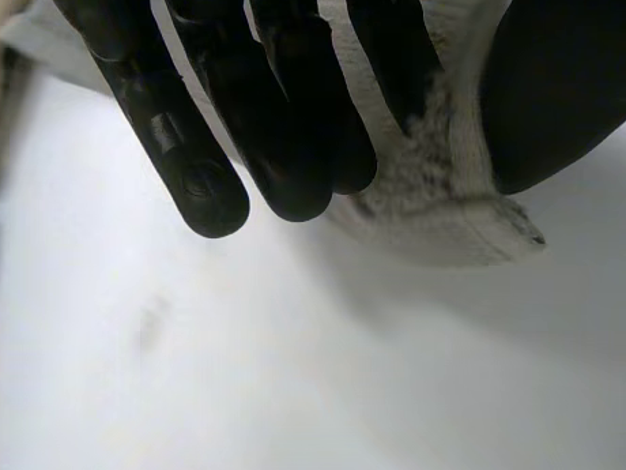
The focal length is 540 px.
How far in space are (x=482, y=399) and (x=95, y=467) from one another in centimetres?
18.9

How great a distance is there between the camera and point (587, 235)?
159 millimetres

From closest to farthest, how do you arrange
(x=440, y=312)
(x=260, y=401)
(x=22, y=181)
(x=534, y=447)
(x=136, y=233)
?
1. (x=534, y=447)
2. (x=440, y=312)
3. (x=260, y=401)
4. (x=136, y=233)
5. (x=22, y=181)

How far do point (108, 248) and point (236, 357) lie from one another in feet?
0.38

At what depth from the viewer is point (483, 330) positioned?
0.17 m

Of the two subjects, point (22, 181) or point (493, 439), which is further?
point (22, 181)

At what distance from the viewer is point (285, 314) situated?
0.717 ft

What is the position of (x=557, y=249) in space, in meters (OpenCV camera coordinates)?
(0.077, 0.005, 0.163)

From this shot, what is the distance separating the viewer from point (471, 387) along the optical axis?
17.1 cm

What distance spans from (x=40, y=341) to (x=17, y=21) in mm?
215

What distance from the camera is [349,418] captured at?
0.633 feet

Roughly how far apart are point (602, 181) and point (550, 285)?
3.6 cm

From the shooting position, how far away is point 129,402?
0.846 feet

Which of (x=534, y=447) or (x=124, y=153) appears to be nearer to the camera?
(x=534, y=447)

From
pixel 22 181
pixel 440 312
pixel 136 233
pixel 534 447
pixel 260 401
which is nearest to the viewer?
pixel 534 447

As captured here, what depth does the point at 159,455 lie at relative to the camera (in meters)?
0.24

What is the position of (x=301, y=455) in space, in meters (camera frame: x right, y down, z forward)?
(-0.004, 0.082, 0.200)

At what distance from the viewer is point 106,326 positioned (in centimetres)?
28.2

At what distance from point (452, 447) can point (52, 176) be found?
0.30m

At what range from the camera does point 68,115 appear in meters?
0.36

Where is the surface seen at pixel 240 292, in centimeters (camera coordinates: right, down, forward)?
(-3.1, 2.5, 23.4)

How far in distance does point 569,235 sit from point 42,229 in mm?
305

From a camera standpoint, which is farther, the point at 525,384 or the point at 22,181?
the point at 22,181
